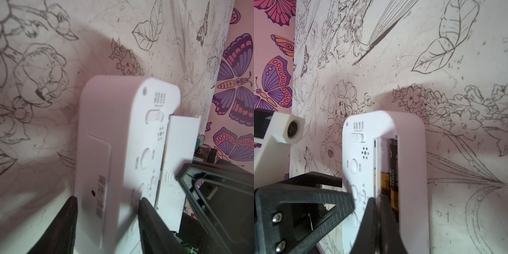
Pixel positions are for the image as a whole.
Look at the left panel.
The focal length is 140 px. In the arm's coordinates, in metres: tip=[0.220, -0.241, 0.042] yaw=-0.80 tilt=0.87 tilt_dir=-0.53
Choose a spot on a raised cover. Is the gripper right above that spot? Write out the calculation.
Raised cover: pixel (179, 142)
Spot straight below the gripper: (108, 205)
Offset right in the picture: about 0.061 m
Offset up in the picture: about 0.030 m
Picture right, in the arm's axes = (cos(yaw), sin(yaw)) = (cos(-0.80), sin(-0.80)) = (0.697, -0.717)
Picture up, in the arm's axes = (-sin(yaw), cos(yaw)) = (0.717, 0.697)
Move = offset right * picture right + offset up * picture up = 0.061 * (0.697, -0.717) + 0.030 * (0.717, 0.697) = (0.064, -0.023) m
New position = tip + move = (0.220, -0.241) + (0.064, -0.023) = (0.284, -0.264) m
Distance to move = sqrt(0.064^2 + (-0.023)^2) = 0.068 m
Lined up (within 0.02 m)? 0.068 >= 0.02, so no
